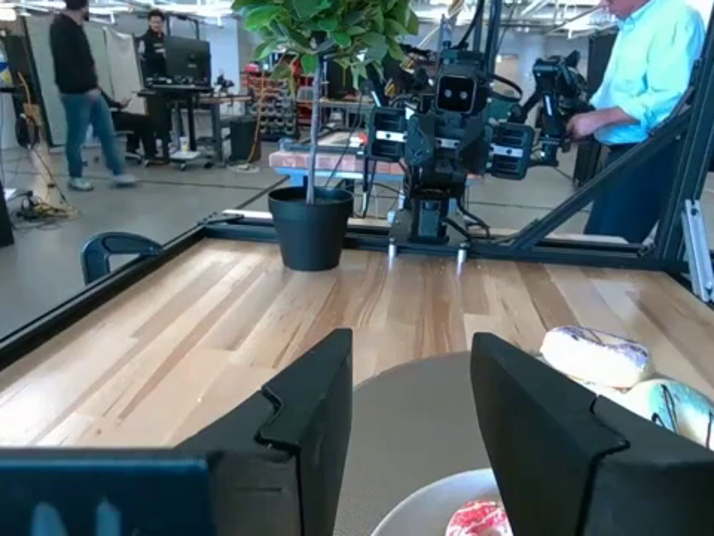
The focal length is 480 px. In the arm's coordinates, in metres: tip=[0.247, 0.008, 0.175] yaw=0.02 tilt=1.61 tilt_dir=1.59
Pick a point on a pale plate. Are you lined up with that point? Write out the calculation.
Pale plate: at (420, 515)
Going straight down, the gripper lands: below the picture
Gap right in the picture ~ 0.019 m
Gap up in the picture ~ 0.117 m
Picture right, in the arm's axes = (cos(yaw), sin(yaw)) = (cos(0.02), sin(0.02)) = (1.000, 0.020)
Picture up, in the arm's axes = (-sin(yaw), cos(yaw)) = (-0.020, 1.000)
Move = gap right * picture right + gap up * picture up = 0.019 * (1.000, 0.020) + 0.117 * (-0.020, 1.000) = (0.017, 0.117) m
Target = tip + move = (0.247, 0.008) + (0.017, 0.117) = (0.264, 0.125) m
Length of the move = sqrt(0.017**2 + 0.117**2) = 0.118 m
Lined up (within 0.02 m)? 0.118 >= 0.02, so no
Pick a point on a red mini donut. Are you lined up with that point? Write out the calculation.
Red mini donut: at (479, 514)
Going straight down, the gripper lands: below the picture
Gap right in the picture ~ 0.053 m
Gap up in the picture ~ 0.118 m
Picture right, in the arm's axes = (cos(yaw), sin(yaw)) = (cos(0.02), sin(0.02)) = (1.000, 0.020)
Picture up, in the arm's axes = (-sin(yaw), cos(yaw)) = (-0.020, 1.000)
Move = gap right * picture right + gap up * picture up = 0.053 * (1.000, 0.020) + 0.118 * (-0.020, 1.000) = (0.051, 0.119) m
Target = tip + move = (0.247, 0.008) + (0.051, 0.119) = (0.298, 0.127) m
Length of the move = sqrt(0.051**2 + 0.119**2) = 0.129 m
Lined up (within 0.02 m)? 0.129 >= 0.02, so no
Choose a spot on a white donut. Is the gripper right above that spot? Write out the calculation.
White donut: at (664, 401)
Going straight down, the gripper lands: below the picture
Gap right in the picture ~ 0.182 m
Gap up in the picture ~ 0.174 m
Picture right, in the arm's axes = (cos(yaw), sin(yaw)) = (cos(0.02), sin(0.02)) = (1.000, 0.020)
Picture up, in the arm's axes = (-sin(yaw), cos(yaw)) = (-0.020, 1.000)
Move = gap right * picture right + gap up * picture up = 0.182 * (1.000, 0.020) + 0.174 * (-0.020, 1.000) = (0.179, 0.178) m
Target = tip + move = (0.247, 0.008) + (0.179, 0.178) = (0.426, 0.186) m
Length of the move = sqrt(0.179**2 + 0.178**2) = 0.252 m
Lined up (within 0.02 m)? 0.252 >= 0.02, so no
